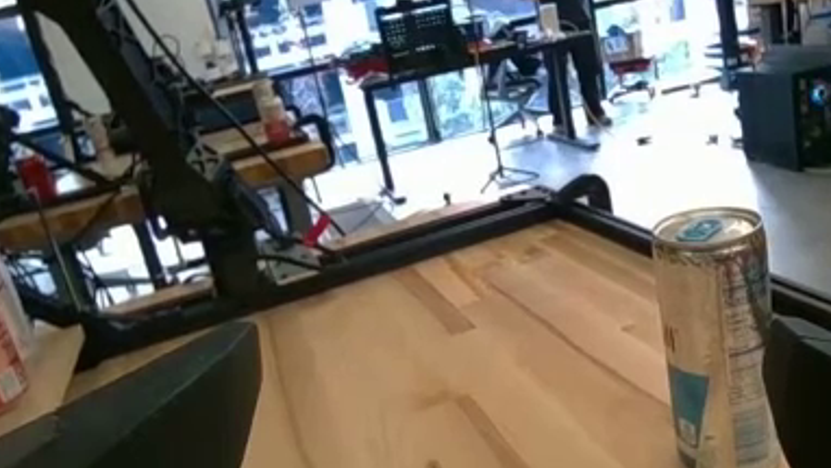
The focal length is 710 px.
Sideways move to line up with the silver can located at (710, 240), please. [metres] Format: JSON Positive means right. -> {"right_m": 0.104}
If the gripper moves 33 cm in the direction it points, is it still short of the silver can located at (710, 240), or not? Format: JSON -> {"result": false}
